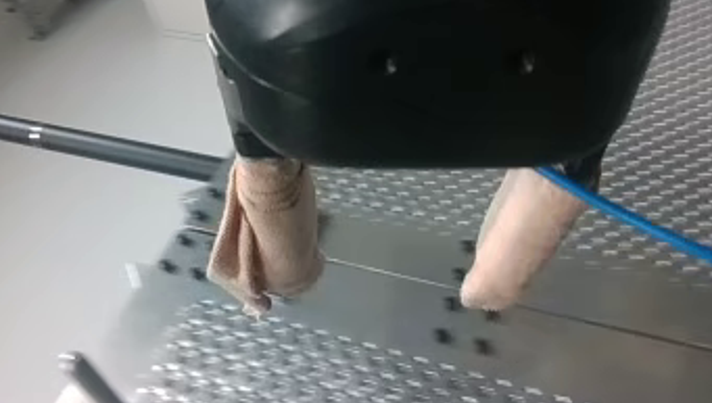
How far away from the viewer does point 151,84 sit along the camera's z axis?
188.7cm

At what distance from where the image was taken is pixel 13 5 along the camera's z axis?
2.053 metres

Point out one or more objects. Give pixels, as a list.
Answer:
- cable (669,234)

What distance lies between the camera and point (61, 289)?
1461 millimetres

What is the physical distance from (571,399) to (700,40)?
47.5 centimetres

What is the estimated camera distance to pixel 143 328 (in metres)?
0.503

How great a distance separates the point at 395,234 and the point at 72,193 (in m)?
1.378

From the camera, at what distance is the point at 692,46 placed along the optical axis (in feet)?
2.282

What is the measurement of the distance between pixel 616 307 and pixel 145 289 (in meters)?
0.377

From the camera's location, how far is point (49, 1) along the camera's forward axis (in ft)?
7.147

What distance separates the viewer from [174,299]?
0.520 m

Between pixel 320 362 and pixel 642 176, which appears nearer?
pixel 320 362

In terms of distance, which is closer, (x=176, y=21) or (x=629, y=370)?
(x=629, y=370)

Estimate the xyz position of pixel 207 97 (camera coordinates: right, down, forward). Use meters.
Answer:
(-0.422, -0.297, 1.831)

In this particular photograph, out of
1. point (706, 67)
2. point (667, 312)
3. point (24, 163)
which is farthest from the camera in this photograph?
point (24, 163)

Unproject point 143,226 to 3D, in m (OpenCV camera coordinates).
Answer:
(-0.526, 0.062, 1.577)

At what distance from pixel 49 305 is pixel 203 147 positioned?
21.09 inches

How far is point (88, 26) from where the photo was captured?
7.050ft
